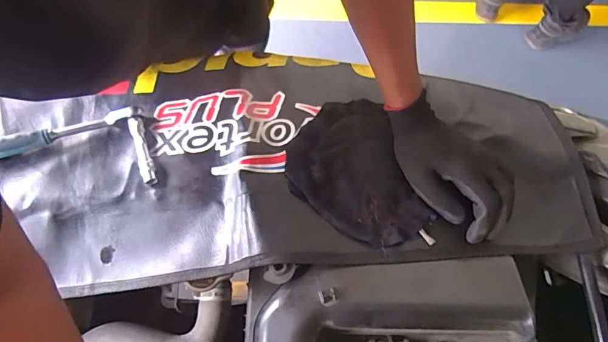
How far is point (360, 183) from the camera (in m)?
0.467
